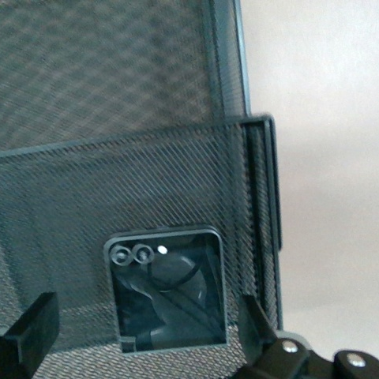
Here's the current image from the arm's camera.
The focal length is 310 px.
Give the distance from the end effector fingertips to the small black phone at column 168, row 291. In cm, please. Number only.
2.9
